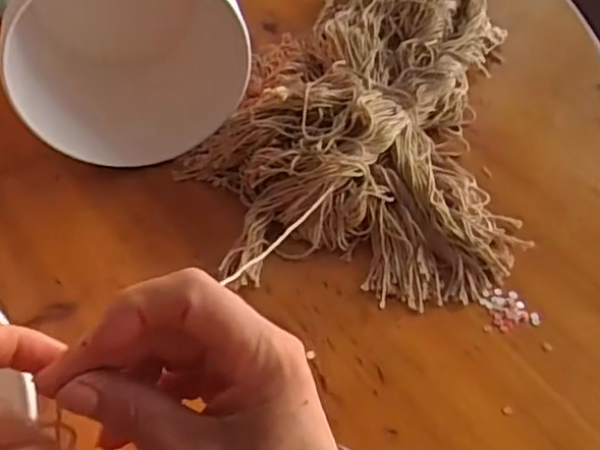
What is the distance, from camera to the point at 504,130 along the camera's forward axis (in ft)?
1.98

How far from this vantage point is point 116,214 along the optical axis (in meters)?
0.46

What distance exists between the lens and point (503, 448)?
0.36m

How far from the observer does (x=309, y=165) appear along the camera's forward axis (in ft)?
1.48

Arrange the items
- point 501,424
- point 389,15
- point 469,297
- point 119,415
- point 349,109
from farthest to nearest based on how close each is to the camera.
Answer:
1. point 389,15
2. point 349,109
3. point 469,297
4. point 501,424
5. point 119,415

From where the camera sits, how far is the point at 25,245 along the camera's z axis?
0.44m

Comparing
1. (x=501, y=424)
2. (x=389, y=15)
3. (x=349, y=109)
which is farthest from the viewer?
(x=389, y=15)

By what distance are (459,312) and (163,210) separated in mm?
230

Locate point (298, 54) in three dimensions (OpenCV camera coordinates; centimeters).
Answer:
(-0.1, -14.5, 52.2)

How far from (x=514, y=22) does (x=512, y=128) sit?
14.9 centimetres

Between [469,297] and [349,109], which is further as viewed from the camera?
[349,109]

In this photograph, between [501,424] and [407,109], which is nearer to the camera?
[501,424]

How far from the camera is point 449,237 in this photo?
0.43 metres

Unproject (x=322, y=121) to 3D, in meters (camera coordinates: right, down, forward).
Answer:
(0.017, -0.079, 0.469)

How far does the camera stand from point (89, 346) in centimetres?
21.3

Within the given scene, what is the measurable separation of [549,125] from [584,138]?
0.143ft

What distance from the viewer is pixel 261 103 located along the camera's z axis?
1.558 feet

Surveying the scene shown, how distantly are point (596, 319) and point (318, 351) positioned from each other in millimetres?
192

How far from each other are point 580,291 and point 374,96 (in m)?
0.21

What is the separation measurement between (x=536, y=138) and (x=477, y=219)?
172mm

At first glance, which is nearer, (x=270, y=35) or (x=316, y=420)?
(x=316, y=420)

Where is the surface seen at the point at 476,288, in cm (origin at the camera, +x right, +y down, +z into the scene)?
(12.3, 4.4, 42.5)

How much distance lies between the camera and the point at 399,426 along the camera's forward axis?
0.37 m
